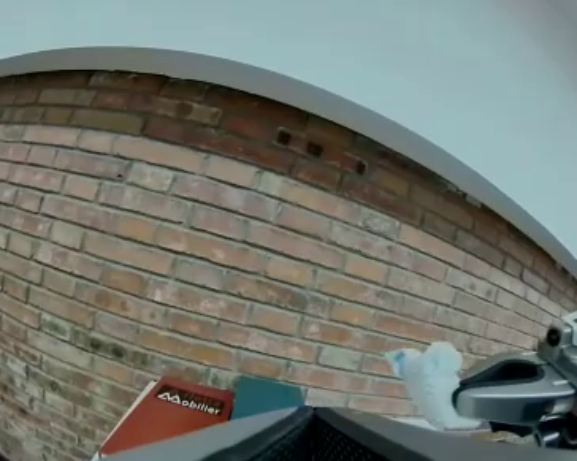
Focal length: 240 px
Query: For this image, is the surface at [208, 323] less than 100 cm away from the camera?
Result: Yes
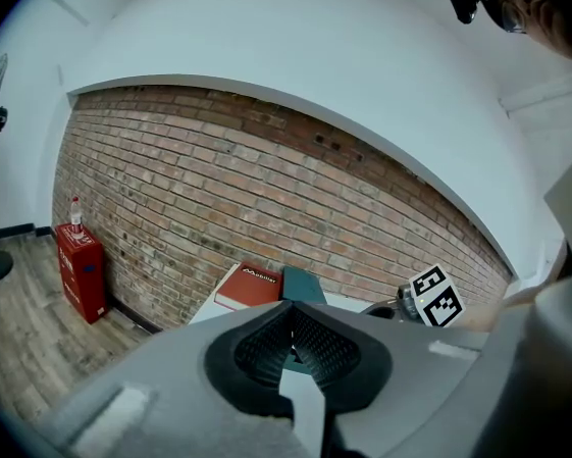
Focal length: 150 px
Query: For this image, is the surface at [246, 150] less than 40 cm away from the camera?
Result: No
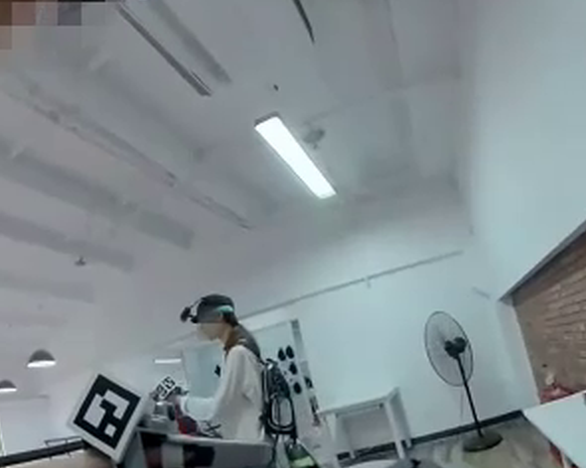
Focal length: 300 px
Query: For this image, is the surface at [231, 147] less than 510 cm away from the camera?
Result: Yes
